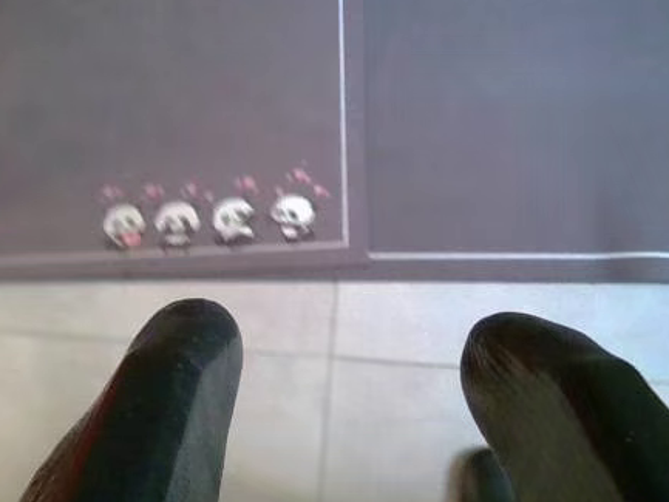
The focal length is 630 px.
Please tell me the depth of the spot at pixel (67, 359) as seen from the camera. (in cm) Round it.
Estimated at 69 centimeters.
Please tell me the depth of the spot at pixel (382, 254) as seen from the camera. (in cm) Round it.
Estimated at 65 centimeters.
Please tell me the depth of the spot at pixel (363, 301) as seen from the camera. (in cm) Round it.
Estimated at 65 centimeters.
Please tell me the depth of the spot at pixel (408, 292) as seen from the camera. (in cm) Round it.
Estimated at 64 centimeters.
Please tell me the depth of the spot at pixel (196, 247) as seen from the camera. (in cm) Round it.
Estimated at 68 centimeters.
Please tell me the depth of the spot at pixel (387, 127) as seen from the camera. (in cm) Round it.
Estimated at 66 centimeters.
